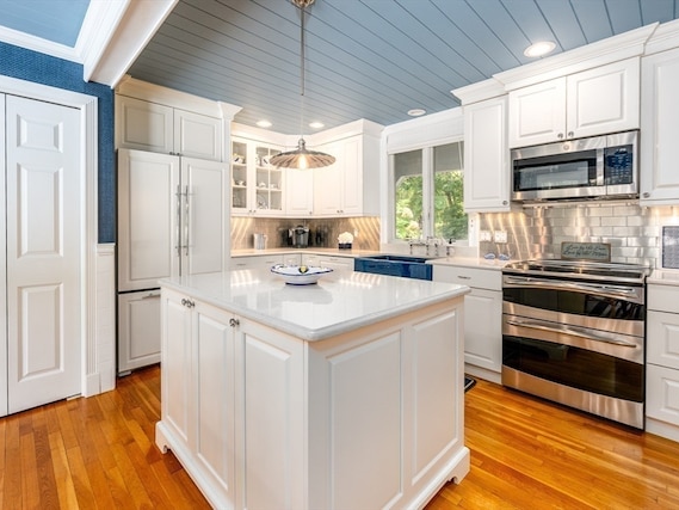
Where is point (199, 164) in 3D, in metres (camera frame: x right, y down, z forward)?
(-1.32, -0.85, 3.27)

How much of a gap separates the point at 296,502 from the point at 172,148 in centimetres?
310

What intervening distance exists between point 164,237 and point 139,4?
186 cm

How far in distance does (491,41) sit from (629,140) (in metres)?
1.14

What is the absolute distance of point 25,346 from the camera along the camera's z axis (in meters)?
2.34

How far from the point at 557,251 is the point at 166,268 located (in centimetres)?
339

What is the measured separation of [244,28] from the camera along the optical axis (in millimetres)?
2166

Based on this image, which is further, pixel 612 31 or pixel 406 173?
pixel 406 173

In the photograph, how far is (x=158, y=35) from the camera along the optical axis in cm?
223

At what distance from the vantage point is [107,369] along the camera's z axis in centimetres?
266

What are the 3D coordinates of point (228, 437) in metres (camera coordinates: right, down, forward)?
(-0.46, 0.75, 1.44)

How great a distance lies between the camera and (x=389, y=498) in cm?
139

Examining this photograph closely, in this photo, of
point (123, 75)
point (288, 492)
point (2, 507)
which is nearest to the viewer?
point (288, 492)

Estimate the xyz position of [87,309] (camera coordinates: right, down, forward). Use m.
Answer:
(-1.88, 0.41, 2.57)

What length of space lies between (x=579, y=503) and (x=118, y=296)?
10.6 ft

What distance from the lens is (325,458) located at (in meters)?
1.12

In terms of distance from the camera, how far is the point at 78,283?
8.33 ft

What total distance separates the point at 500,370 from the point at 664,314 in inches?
43.4

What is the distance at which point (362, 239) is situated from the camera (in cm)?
469

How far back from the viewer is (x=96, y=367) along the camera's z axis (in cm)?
260

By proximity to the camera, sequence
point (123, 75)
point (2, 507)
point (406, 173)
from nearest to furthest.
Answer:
point (2, 507) → point (123, 75) → point (406, 173)

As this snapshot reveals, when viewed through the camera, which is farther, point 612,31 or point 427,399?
point 612,31

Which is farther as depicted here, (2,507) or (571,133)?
(571,133)
